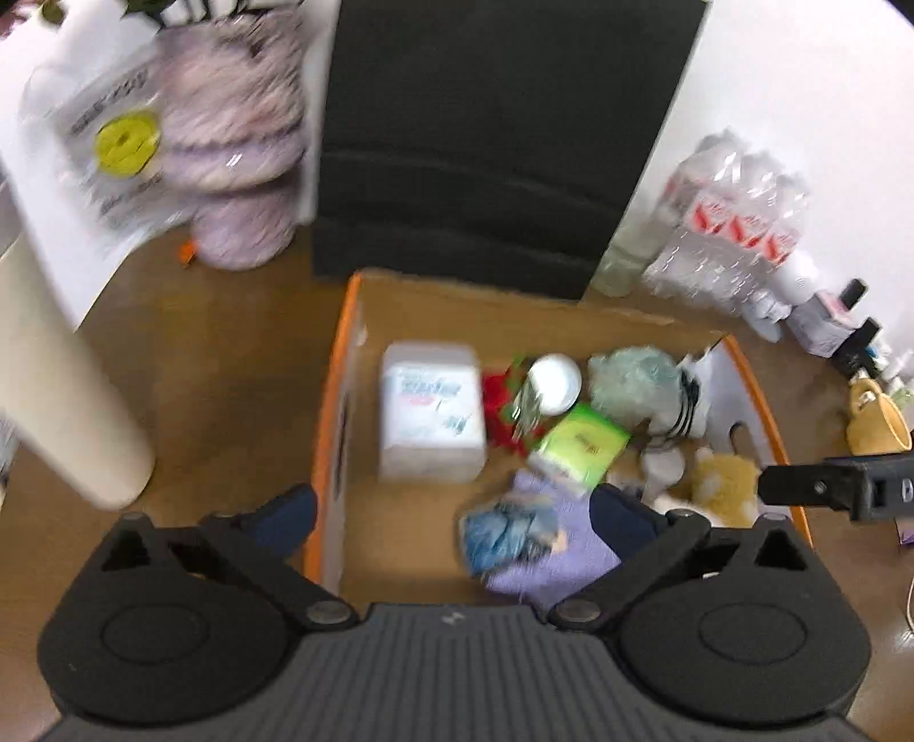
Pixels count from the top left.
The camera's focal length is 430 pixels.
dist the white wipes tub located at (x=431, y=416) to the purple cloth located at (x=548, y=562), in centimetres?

approx. 11.2 cm

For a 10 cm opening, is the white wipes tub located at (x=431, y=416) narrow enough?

yes

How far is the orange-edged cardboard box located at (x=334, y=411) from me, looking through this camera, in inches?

approx. 8.5 in

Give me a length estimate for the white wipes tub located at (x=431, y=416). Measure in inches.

approx. 3.6 in

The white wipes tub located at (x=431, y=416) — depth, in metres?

approx. 0.257 m

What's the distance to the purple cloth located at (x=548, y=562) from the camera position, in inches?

approx. 9.0 in

